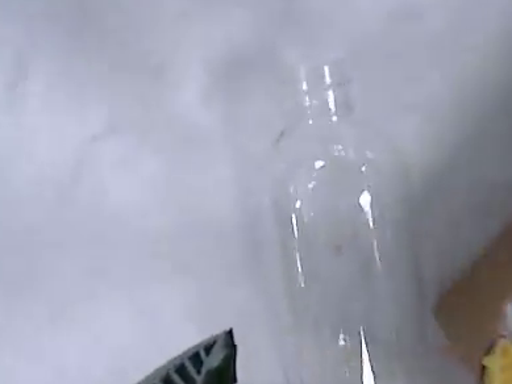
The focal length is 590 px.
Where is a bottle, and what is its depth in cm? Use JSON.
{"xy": [353, 343], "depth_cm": 20.6}
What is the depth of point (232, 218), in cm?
18.7
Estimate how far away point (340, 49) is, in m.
0.17
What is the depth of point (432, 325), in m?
0.21
